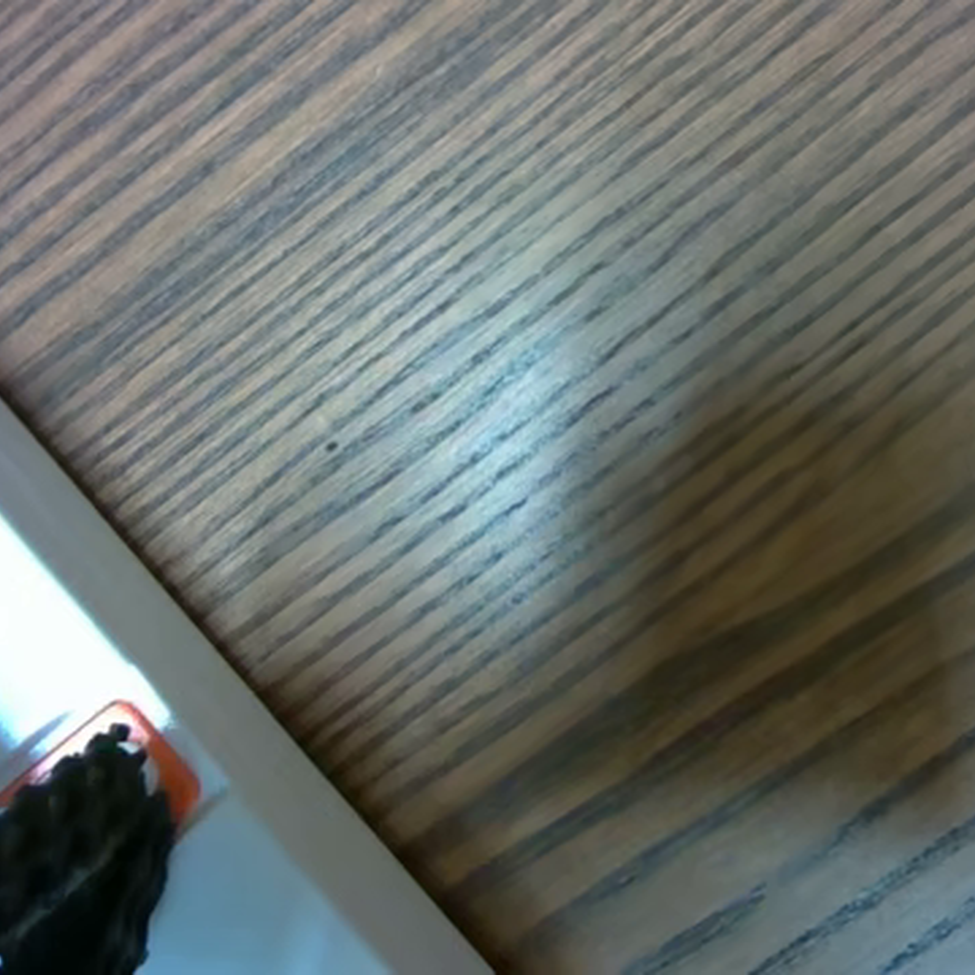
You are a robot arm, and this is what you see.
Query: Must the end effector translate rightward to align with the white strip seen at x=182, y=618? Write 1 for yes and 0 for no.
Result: 0
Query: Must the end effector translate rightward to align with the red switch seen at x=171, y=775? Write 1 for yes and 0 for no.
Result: 0
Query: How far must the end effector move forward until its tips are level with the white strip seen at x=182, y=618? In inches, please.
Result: 1.1 inches
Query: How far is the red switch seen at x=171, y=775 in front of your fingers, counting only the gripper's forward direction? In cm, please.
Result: 0.7 centimeters
